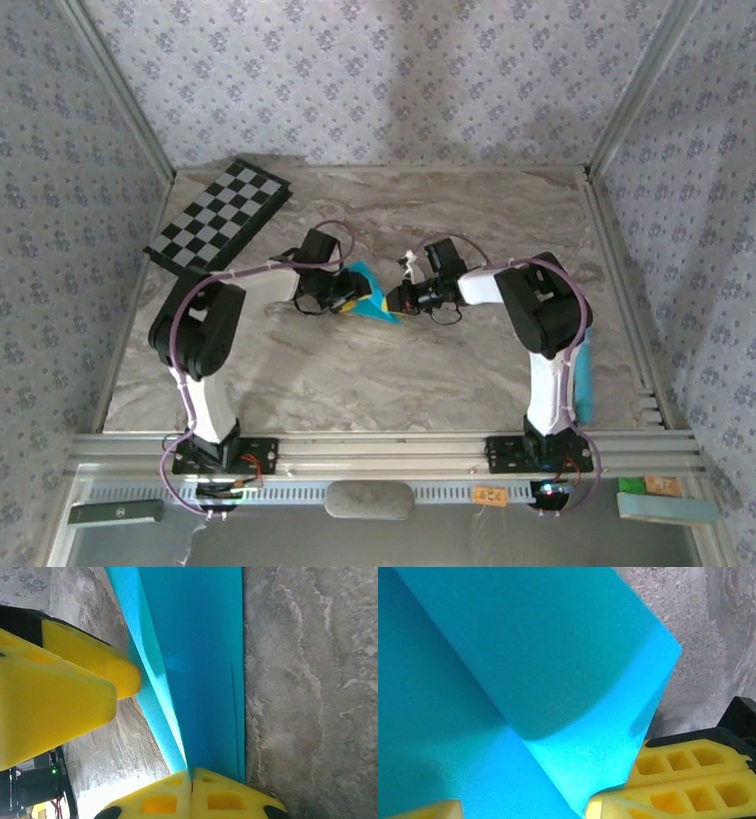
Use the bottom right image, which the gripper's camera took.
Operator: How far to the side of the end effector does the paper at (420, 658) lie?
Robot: 1.0 in to the left
